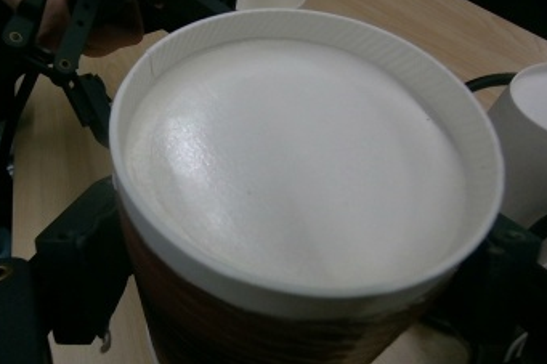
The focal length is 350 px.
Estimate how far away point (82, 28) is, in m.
0.175
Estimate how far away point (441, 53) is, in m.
0.403
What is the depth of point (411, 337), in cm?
22.4
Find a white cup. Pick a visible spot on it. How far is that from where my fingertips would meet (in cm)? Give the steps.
Where the fingertips would meet: at (265, 193), depth ~ 11.2 cm
White cup: at (534, 109), depth ~ 14.1 cm
Ahead = object depth - fingertip depth = 14.1 - 11.2 = 2.9 cm
Right of the fingertips ~ 11.2 cm
Down from the fingertips ~ -3.2 cm
Distance = sqrt(ahead**2 + right**2 + down**2) = sqrt(2.9**2 + 11.2**2 + (-3.2)**2) = 12.0 cm
